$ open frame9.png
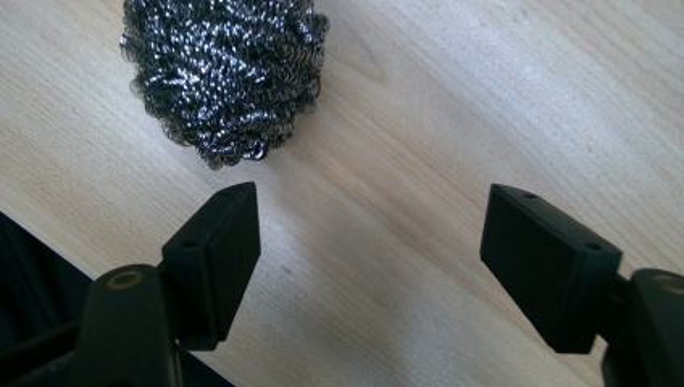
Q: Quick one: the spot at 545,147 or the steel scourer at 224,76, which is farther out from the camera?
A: The spot at 545,147.
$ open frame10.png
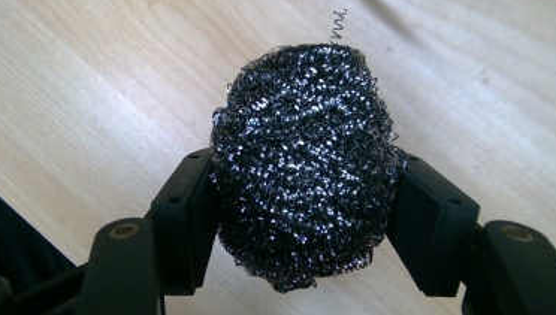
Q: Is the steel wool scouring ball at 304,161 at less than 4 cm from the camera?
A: No.
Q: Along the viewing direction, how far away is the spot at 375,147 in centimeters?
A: 7.3 cm.
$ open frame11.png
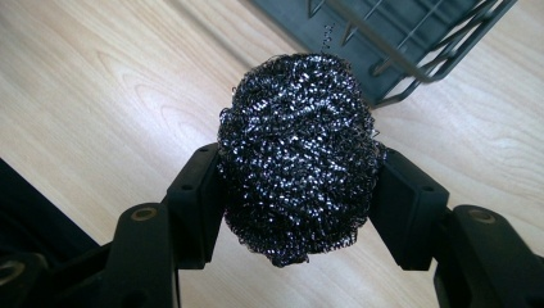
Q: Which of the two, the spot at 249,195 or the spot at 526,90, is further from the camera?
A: The spot at 526,90.
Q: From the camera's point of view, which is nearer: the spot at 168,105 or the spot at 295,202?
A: The spot at 295,202.
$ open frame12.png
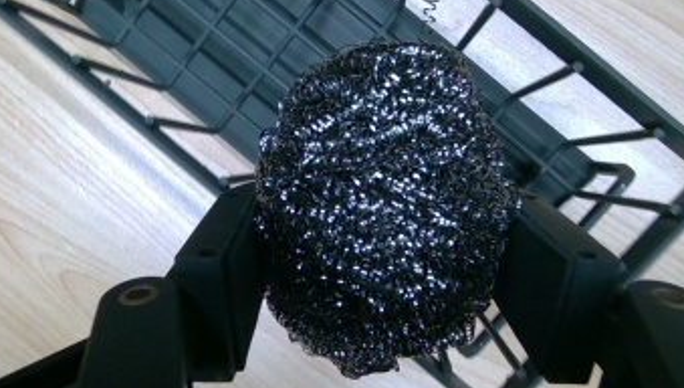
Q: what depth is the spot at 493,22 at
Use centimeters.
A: 21.2 cm.
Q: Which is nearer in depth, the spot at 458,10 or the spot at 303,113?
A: The spot at 303,113.
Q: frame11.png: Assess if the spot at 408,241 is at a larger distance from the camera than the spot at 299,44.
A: No.
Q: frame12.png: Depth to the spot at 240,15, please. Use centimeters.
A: 18.7 cm.
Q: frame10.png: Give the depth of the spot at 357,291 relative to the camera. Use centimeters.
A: 16.6 cm.
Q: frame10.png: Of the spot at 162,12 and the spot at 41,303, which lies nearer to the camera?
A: The spot at 41,303.
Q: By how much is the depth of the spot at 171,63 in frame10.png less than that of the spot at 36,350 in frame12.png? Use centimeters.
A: 7.2 cm.
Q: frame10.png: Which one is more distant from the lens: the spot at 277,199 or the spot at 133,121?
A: The spot at 133,121.
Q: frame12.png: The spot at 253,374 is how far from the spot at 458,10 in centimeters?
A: 21.1 cm.
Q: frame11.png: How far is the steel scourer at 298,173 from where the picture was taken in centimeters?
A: 6.9 cm.
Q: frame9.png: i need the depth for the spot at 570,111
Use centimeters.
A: 12.6 cm.
